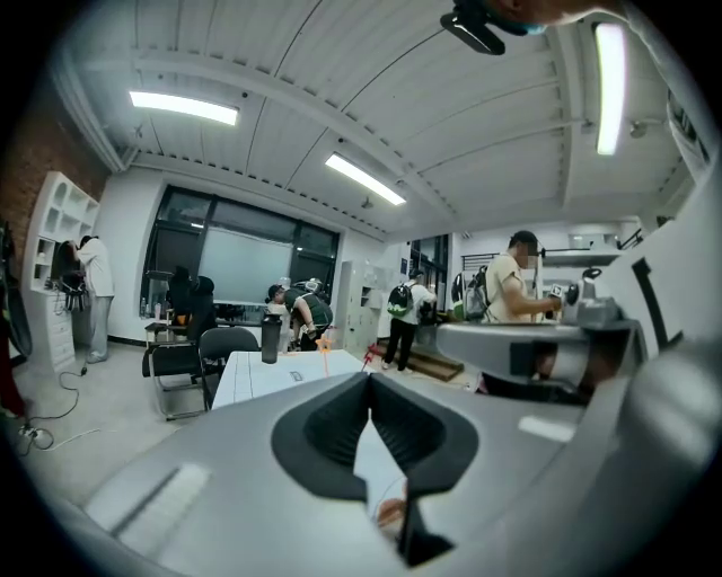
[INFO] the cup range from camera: 2.1 feet.
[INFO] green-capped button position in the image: No green-capped button in view.
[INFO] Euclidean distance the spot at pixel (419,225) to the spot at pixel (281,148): 9.9 feet.
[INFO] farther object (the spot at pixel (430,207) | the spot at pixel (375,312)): The spot at pixel (375,312).
